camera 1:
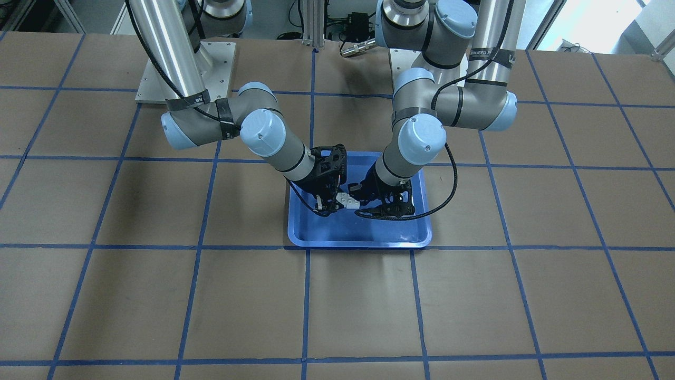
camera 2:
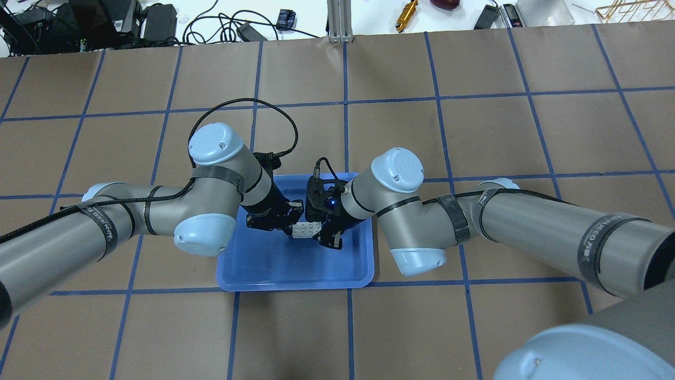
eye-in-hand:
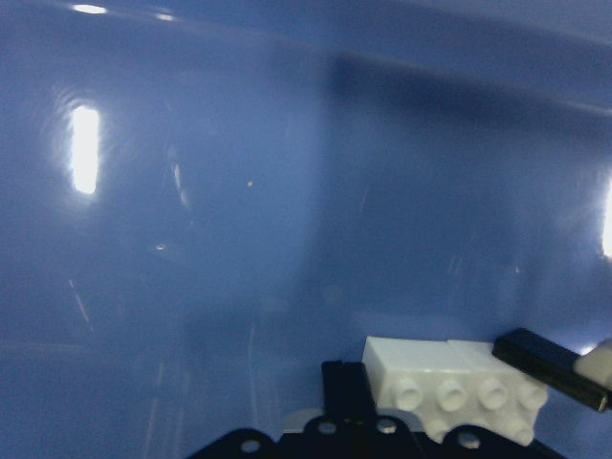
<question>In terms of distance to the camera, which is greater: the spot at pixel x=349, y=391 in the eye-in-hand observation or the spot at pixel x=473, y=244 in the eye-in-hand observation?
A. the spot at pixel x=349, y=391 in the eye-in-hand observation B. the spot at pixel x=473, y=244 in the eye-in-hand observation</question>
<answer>B</answer>
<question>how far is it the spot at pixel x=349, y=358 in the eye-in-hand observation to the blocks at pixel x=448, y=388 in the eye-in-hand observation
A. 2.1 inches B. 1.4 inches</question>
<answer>B</answer>
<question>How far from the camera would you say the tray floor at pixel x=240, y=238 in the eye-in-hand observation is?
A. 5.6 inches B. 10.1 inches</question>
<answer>A</answer>
